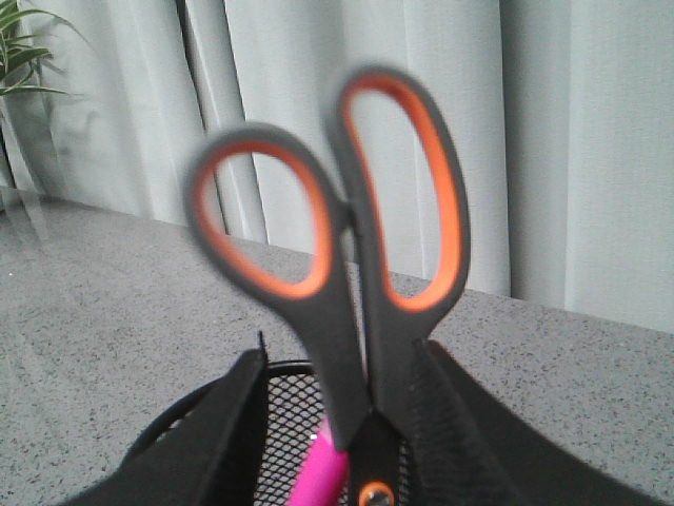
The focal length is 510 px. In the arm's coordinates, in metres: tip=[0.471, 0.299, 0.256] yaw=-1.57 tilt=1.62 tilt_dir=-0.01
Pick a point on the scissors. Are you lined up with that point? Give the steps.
Scissors: at (369, 392)
Going straight down, the gripper lands at: (362, 504)
Offset right in the picture ≈ 0.005 m
Offset up in the picture ≈ 0.013 m
Picture right, in the arm's axes = (cos(yaw), sin(yaw)) = (cos(-1.57), sin(-1.57)) = (0.001, -1.000)
Picture up, in the arm's axes = (-sin(yaw), cos(yaw)) = (1.000, 0.001)
Move = offset right × picture right + offset up × picture up = 0.005 × (0.001, -1.000) + 0.013 × (1.000, 0.001) = (0.013, -0.005) m
New position = tip + move = (0.471, 0.299) + (0.013, -0.005) = (0.484, 0.294) m
Length of the move = √(0.013² + (-0.005)²) = 0.014 m
Lined up (within 0.02 m)? 0.014 < 0.02, so yes
